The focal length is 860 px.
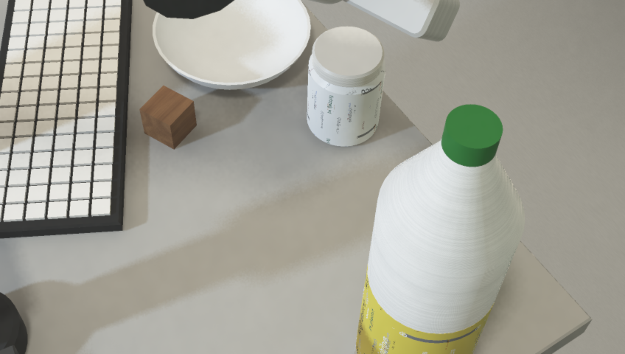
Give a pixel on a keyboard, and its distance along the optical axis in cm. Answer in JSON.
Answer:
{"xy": [63, 116], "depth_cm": 82.7}

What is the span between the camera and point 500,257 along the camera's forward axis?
493 mm

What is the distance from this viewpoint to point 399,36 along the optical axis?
2.071 meters

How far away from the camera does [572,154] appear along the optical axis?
73.76 inches

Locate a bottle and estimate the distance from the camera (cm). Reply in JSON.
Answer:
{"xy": [441, 243], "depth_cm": 48.2}

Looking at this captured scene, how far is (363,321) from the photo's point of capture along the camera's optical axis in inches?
24.20

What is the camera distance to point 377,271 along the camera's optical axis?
1.777ft

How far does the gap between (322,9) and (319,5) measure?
15 millimetres

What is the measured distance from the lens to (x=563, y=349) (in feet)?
5.260

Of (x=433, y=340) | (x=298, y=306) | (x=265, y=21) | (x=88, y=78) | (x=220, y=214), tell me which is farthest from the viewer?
(x=265, y=21)

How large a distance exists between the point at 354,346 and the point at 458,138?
1.030ft

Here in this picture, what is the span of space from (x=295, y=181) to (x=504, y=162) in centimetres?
113.1

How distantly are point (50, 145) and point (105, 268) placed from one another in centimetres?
13.8

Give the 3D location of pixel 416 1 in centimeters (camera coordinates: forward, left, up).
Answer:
(48.3, -5.8, 9.8)

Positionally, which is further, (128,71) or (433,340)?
(128,71)

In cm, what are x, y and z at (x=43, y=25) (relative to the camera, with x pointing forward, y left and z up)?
(89.8, 28.0, 15.8)

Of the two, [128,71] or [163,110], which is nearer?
[163,110]

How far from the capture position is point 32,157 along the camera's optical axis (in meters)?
0.801

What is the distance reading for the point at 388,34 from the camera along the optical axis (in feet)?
6.804
